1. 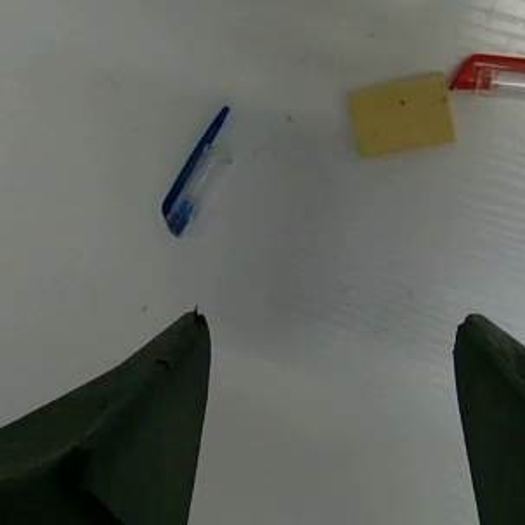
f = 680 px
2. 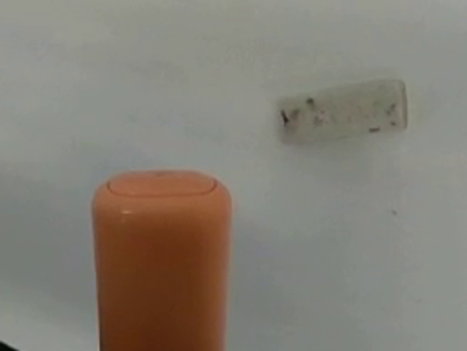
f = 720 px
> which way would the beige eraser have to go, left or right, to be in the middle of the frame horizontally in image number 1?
left
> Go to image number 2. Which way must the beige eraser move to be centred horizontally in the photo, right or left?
left
